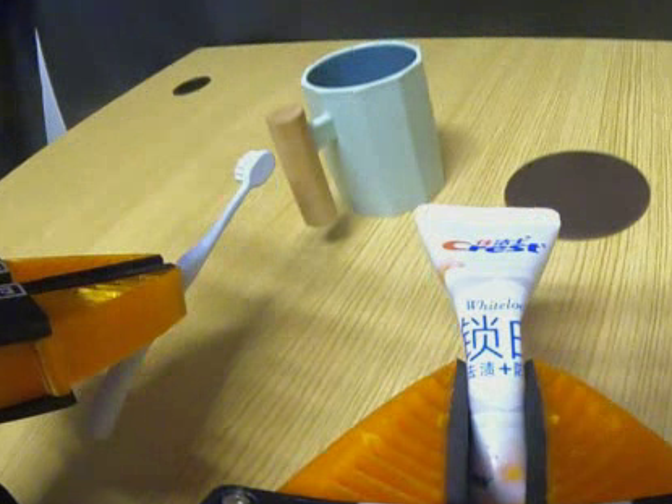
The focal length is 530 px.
Q1. Where in the image can you see the toothpaste?
A1. (491, 308)

Q2. I'd like the distance from the camera to the spot at pixel (533, 375). In cm, please. A rough figure will do.
A2. 13

